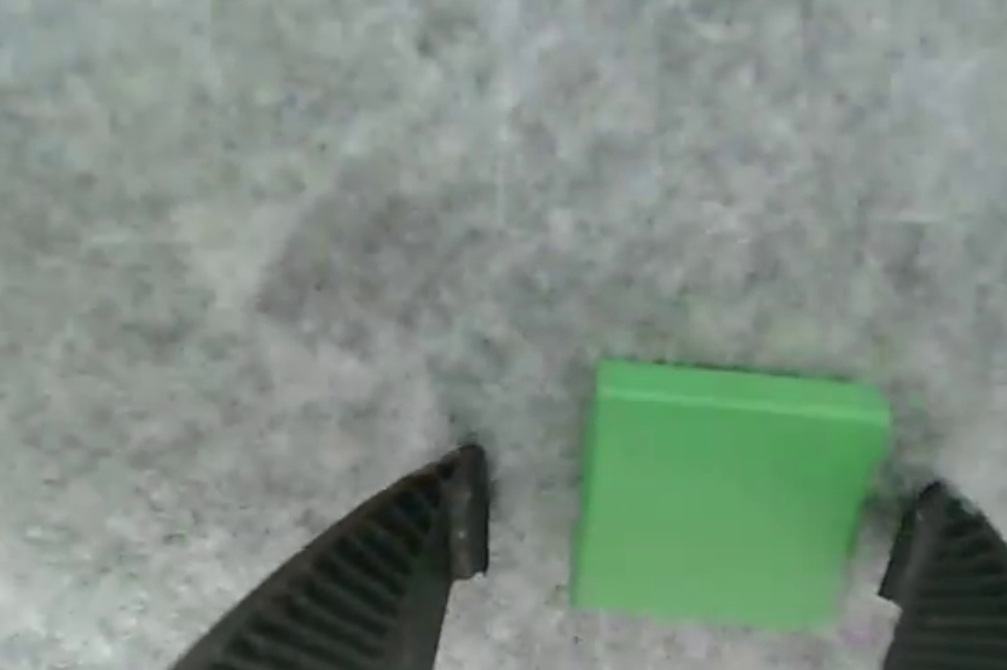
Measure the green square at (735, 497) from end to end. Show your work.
Physical size ≈ 3.5 cm
Endpoints: (585, 481), (859, 511)
Size in the image = √((859 - 585)² + (511 - 481)²) = 276 px
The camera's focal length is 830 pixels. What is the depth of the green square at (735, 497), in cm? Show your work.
Depth = focal length × physical size / size in the image = 830 × 3.5 / 276 = 10.5 cm
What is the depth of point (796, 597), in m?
0.113
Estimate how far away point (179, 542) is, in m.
0.122
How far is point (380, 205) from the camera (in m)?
0.097
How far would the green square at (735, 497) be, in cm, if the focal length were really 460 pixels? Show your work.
Depth = focal length × physical size / size in the image = 460 × 3.5 / 276 = 5.8 cm
